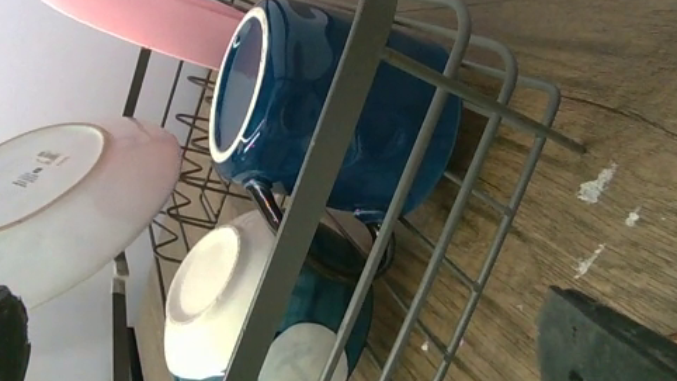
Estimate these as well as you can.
[request] Starting from the middle of the photo, should the arm slide left or right to avoid the pink plate at (181,24)?
(A) left
(B) right
[reply] (B)
[request] Which half of the frame is the worse place to drop a tool that must not touch the part of the bowl at (218,276), left or right?
(A) right
(B) left
[reply] (B)
